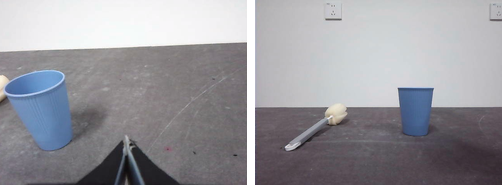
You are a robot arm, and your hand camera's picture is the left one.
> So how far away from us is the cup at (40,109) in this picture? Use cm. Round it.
About 27 centimeters from the camera.
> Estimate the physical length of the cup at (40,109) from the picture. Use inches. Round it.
Maybe 5 inches.
